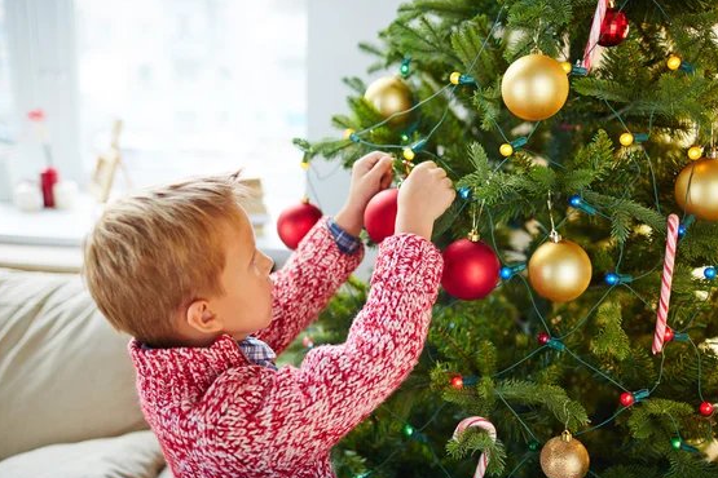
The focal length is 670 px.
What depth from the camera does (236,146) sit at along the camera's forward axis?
2.11 m

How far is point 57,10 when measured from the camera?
2.05 metres

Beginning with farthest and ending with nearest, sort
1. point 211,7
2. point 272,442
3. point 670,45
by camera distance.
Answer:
point 211,7, point 670,45, point 272,442

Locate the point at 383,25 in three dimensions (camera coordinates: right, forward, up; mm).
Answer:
(62, 1669, 537)

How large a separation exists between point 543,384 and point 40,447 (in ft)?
3.19

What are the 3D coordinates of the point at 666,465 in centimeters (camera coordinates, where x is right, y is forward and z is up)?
(51, 110, -37)

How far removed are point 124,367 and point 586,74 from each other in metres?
1.01

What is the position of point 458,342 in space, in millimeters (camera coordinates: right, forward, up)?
(156, 1050, -164)

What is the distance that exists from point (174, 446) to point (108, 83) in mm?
1573

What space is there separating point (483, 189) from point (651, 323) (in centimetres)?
50

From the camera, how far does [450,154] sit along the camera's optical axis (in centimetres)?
107

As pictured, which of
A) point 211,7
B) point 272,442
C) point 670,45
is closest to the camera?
point 272,442

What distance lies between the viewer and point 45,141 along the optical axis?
2.05 metres

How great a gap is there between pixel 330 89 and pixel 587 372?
3.18 ft

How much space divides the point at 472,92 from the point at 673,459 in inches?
24.6

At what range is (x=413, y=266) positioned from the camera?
2.77 ft

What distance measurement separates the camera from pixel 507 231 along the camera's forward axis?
1502 millimetres

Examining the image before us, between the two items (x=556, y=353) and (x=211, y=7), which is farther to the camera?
(x=211, y=7)

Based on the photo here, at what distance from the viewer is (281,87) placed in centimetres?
203

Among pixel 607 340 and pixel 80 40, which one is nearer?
pixel 607 340

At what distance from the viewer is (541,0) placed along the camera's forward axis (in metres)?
0.82

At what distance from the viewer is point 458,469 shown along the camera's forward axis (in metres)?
1.25

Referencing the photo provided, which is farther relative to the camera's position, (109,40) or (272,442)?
(109,40)
